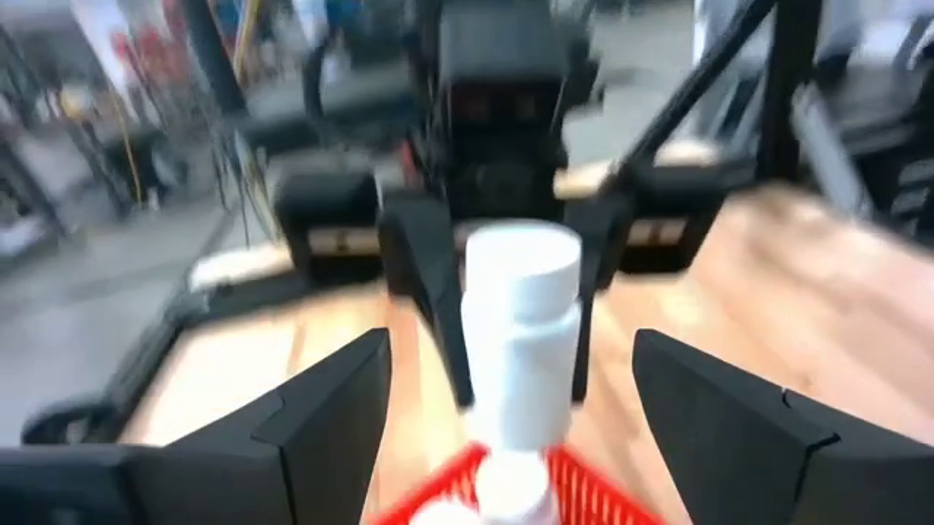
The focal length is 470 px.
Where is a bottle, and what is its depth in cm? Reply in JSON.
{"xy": [520, 305], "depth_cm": 13.3}
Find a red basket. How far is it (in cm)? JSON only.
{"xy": [594, 503], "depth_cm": 23.8}
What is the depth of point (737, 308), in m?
0.40
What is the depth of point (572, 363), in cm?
15.0
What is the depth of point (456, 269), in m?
0.18
